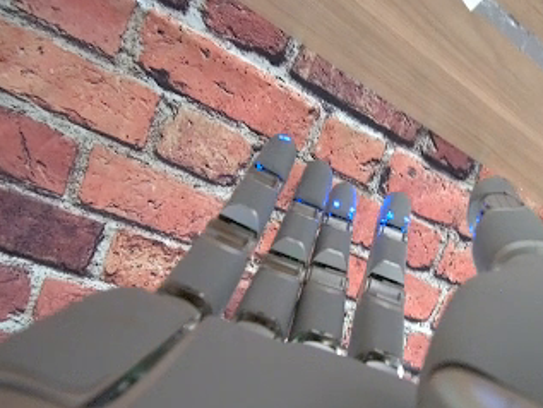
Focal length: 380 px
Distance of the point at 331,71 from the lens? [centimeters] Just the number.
46.8
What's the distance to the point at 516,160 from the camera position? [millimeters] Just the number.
414
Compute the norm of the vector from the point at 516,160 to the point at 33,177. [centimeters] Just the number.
52.3
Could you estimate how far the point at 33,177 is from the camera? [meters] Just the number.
0.453
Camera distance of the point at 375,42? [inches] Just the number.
13.3
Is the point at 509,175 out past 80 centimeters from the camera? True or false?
False.
